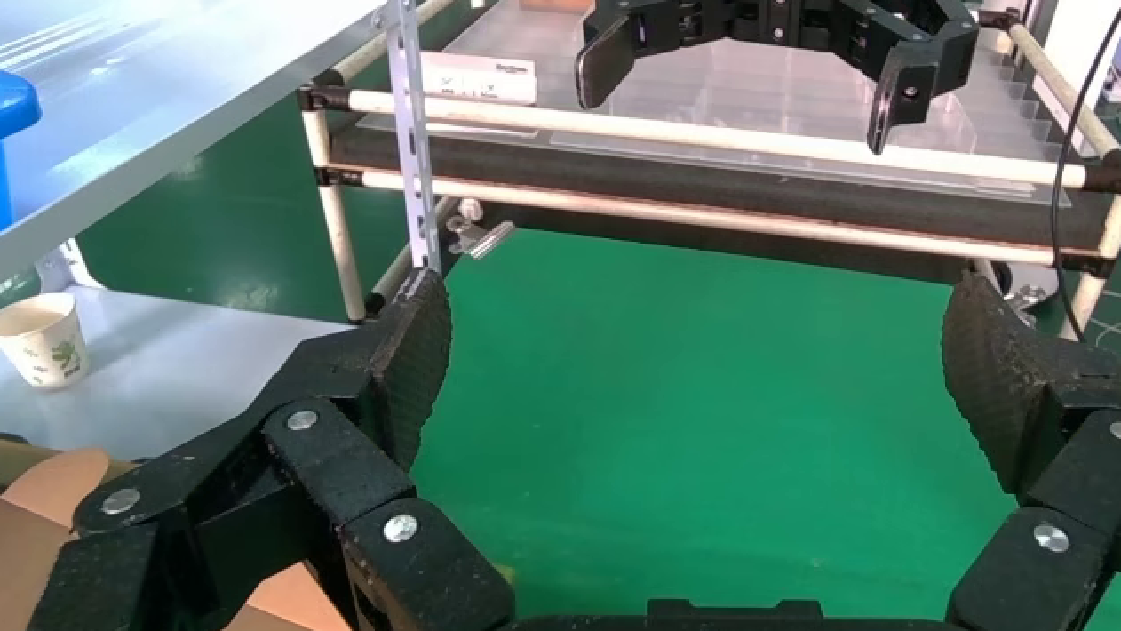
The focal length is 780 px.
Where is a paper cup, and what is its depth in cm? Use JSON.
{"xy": [38, 326], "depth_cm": 77.4}
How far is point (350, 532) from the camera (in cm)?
8.6
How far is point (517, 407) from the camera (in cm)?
63.0
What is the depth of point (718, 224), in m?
1.005
